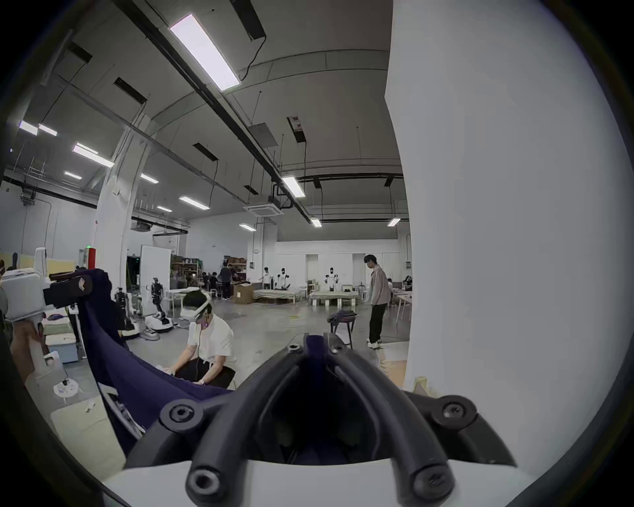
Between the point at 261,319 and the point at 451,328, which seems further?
the point at 261,319

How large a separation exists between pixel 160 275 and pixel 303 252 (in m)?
6.03

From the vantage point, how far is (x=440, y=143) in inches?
25.99

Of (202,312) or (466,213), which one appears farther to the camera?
(202,312)

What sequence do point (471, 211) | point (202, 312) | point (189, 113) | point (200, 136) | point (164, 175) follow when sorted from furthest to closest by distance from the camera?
point (164, 175), point (200, 136), point (189, 113), point (202, 312), point (471, 211)

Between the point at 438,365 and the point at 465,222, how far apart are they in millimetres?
681

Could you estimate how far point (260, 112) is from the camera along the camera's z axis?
3.82 meters

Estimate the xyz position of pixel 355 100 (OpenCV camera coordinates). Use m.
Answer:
(0.931, -3.694, 3.464)

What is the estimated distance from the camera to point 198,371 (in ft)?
3.69

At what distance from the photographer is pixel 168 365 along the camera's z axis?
187.6 cm

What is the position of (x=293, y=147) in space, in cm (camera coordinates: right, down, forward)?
(-75.5, -347.3, 544.5)

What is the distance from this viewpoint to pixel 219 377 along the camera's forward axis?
112.8 cm

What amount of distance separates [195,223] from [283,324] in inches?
356.47

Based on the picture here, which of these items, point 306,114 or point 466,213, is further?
point 306,114

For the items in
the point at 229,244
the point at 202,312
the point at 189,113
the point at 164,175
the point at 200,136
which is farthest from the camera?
the point at 229,244

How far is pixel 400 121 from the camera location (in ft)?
3.72

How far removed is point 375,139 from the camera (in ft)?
16.08

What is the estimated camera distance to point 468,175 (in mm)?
508

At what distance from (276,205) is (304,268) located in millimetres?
3824

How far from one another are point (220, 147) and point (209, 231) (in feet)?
19.68

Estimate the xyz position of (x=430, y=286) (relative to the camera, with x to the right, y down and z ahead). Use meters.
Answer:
(0.628, 0.178, 0.909)

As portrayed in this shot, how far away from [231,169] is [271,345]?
6.51 metres

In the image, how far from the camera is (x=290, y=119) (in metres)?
4.23
